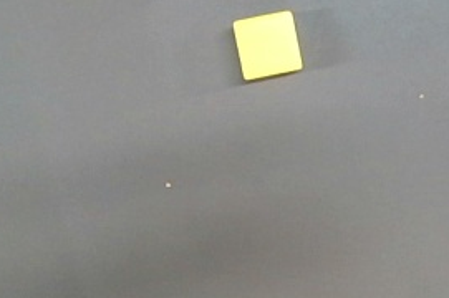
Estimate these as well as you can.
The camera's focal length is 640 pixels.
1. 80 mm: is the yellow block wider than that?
no
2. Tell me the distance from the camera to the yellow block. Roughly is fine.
Around 529 mm.
